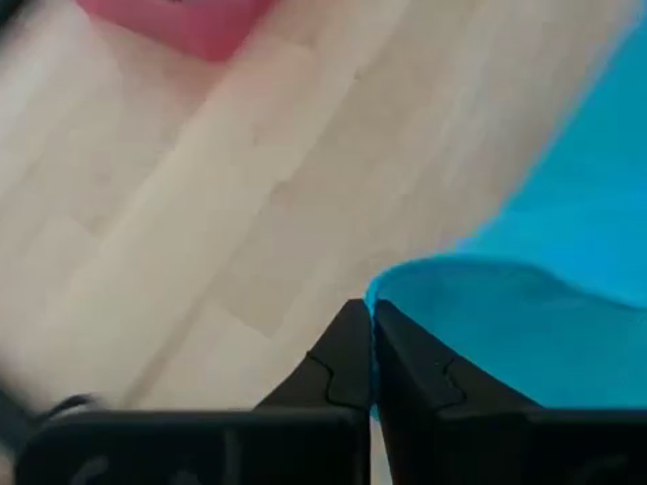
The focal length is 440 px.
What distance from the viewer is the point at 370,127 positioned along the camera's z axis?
0.30m

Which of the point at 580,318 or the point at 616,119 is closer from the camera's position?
the point at 580,318

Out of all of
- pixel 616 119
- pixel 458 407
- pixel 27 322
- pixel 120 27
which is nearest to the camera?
pixel 458 407

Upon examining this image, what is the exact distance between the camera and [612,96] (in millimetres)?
265

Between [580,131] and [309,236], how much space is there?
18.0 cm

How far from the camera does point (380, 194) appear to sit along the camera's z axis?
0.28m

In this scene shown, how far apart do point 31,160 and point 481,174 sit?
1.094 feet

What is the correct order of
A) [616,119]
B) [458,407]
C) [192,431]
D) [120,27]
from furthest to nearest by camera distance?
[120,27], [616,119], [458,407], [192,431]

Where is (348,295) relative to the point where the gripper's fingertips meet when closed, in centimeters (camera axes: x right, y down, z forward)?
(0.4, 1.3, 15.9)

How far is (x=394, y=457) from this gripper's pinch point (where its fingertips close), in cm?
3.4

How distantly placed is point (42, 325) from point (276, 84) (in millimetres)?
235

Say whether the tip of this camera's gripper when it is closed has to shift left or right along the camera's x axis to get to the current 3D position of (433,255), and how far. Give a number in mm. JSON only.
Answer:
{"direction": "right", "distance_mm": 54}

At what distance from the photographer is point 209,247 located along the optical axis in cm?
29.3

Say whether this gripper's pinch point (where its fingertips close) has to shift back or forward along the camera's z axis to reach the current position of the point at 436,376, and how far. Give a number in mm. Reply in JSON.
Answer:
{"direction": "back", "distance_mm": 43}

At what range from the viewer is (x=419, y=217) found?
274 millimetres

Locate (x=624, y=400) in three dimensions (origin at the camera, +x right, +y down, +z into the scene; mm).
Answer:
(149, 78, 211)

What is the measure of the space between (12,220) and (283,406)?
0.35m

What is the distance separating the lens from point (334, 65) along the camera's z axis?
31.7 centimetres

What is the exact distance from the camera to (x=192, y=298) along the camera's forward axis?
0.28 metres

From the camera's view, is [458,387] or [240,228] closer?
[458,387]

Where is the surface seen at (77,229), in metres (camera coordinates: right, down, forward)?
(-0.177, -0.009, 0.314)

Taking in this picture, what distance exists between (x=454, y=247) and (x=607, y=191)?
91 mm

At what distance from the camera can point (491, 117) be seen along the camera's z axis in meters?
0.28

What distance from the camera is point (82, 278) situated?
0.30 meters

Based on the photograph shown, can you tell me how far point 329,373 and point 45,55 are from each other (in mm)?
421

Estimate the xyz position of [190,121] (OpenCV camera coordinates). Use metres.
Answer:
(-0.098, -0.089, 0.324)
